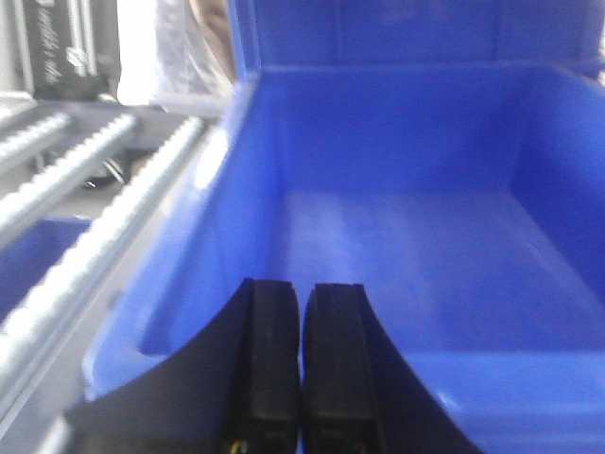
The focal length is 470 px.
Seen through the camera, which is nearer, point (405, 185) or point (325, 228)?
point (325, 228)

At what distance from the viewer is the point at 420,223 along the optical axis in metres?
0.545

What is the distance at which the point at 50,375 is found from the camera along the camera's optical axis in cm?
34.3

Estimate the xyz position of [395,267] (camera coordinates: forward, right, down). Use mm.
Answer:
(478, 108, 64)

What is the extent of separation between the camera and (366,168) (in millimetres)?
596

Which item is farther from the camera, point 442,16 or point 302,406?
point 442,16

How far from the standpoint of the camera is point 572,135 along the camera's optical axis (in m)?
0.469

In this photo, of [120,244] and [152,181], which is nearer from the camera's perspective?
[120,244]

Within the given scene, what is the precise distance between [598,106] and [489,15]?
181 mm

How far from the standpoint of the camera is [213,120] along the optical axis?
0.970m

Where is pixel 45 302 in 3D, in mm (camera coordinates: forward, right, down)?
(456, -234, 94)

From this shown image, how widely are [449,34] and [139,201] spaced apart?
46.0cm

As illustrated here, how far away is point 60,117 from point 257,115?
711 mm

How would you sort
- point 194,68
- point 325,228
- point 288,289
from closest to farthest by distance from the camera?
point 288,289 → point 325,228 → point 194,68

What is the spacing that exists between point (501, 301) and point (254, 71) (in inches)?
14.21

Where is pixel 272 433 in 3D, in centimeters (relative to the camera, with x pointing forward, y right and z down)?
(7.5, -0.3, 3.7)

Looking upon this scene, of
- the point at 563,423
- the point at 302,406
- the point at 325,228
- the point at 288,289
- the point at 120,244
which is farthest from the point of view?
the point at 120,244

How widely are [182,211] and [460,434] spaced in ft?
0.700

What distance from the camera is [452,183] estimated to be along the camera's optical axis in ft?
1.975

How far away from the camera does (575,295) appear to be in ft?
1.401

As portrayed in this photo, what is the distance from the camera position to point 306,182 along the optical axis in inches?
23.91

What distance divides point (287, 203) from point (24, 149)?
1.876 ft

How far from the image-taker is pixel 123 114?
103.7 cm
